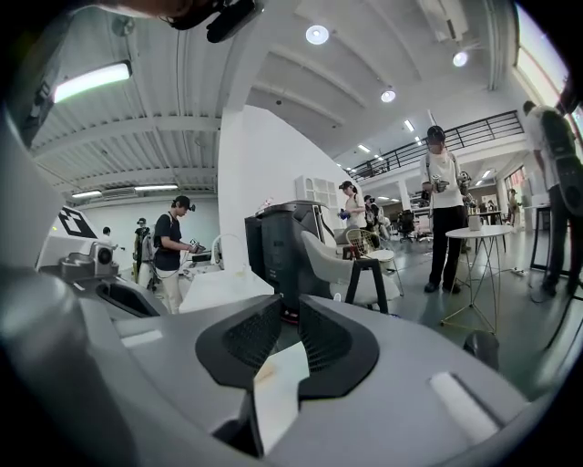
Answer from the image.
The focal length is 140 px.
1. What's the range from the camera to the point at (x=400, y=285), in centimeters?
138.0 cm
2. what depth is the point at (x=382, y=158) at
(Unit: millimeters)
5099 mm
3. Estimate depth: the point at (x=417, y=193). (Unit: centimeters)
425.5 cm
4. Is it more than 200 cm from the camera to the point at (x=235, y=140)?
No
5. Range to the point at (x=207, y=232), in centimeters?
370.0 cm
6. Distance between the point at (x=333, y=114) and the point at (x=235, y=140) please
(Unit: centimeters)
547.3 cm
